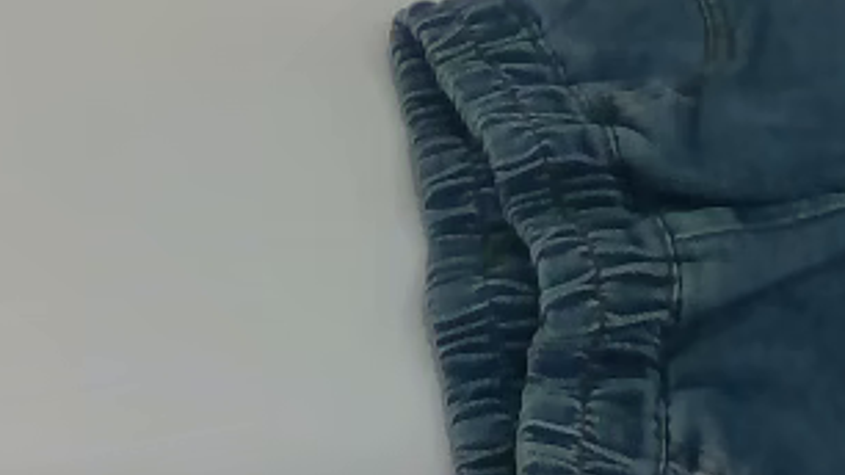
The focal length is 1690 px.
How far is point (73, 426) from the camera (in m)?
0.513
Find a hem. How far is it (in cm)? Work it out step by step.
Position in the image: (550, 280)
Endpoints: (428, 325), (674, 292)
Size in the image = sqrt((674 - 428)^2 + (325 - 292)^2) = 248 px
Physical size ≈ 7.9 cm
Distance from the camera = focal length * physical size / size in the image = 1690 * 7.9 / 248 = 53.8 cm
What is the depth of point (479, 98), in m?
0.573
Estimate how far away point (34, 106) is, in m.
0.586
